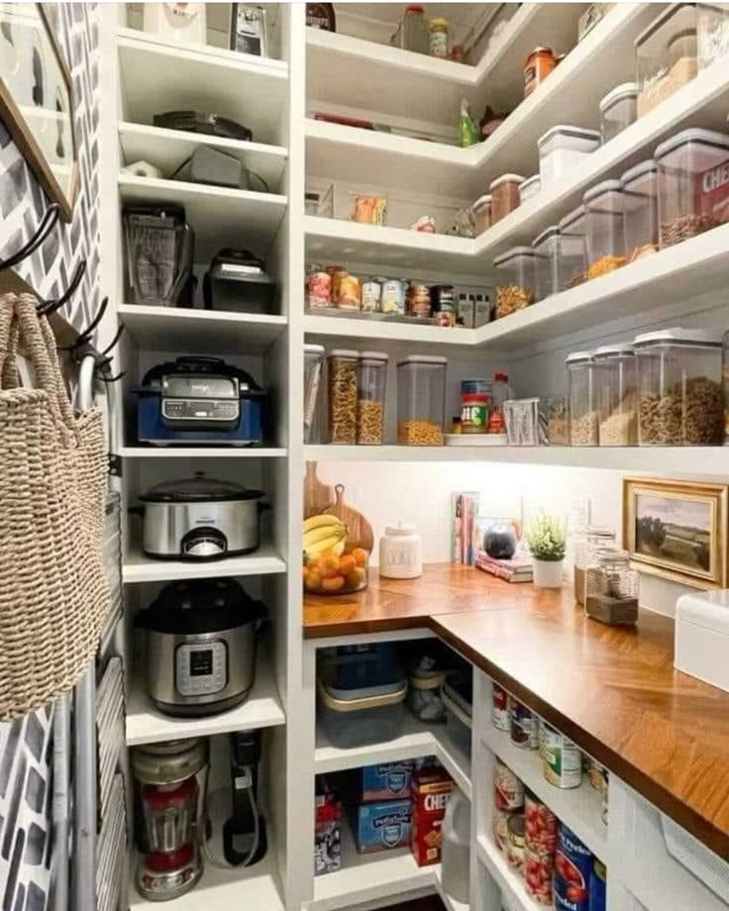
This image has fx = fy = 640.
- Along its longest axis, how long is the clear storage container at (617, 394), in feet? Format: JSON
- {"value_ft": 0.8}
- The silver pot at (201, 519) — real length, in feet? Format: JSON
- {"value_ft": 1.0}
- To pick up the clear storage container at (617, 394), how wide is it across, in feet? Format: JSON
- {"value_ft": 0.3}
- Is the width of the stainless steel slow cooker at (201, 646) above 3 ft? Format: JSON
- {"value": false}
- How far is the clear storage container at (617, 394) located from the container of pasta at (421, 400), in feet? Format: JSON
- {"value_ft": 2.1}
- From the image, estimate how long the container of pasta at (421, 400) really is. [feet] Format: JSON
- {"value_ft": 0.9}
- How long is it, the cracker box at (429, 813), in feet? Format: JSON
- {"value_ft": 0.9}
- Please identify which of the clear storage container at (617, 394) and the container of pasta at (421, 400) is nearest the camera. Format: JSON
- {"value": "clear storage container"}
